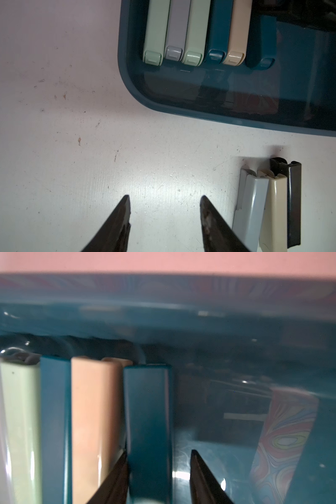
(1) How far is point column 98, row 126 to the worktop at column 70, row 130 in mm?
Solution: 38
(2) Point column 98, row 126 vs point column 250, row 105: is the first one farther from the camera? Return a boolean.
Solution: False
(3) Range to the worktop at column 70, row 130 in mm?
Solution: 197
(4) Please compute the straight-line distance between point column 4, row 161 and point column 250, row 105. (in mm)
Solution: 377
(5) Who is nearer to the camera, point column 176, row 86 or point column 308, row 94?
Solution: point column 176, row 86
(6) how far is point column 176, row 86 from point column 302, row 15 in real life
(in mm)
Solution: 162
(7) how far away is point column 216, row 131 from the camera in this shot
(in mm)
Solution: 238
